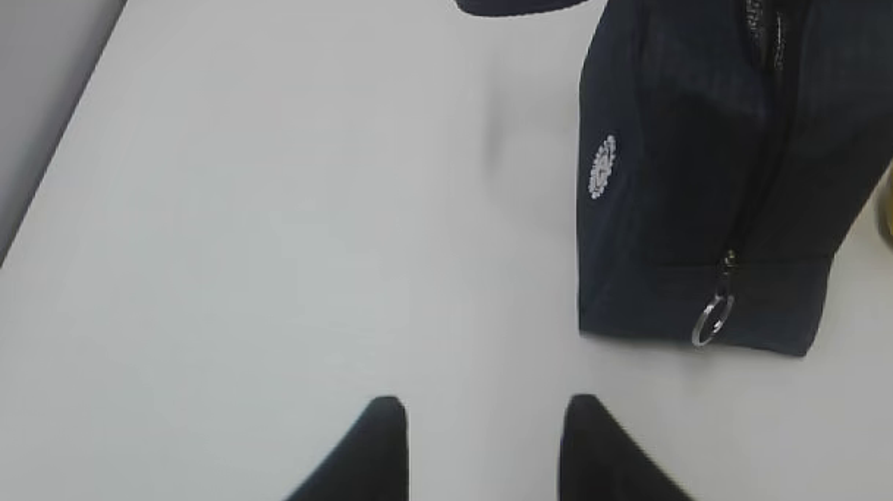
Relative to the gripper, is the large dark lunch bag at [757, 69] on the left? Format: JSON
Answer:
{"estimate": false}
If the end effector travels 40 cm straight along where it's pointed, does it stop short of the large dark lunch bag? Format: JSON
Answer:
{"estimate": false}
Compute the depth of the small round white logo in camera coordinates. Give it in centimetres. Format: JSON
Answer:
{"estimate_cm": 39.8}
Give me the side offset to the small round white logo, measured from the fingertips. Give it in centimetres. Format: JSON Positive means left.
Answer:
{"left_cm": -7.0}
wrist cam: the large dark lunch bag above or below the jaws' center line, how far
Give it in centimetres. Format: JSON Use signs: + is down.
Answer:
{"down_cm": -4.2}
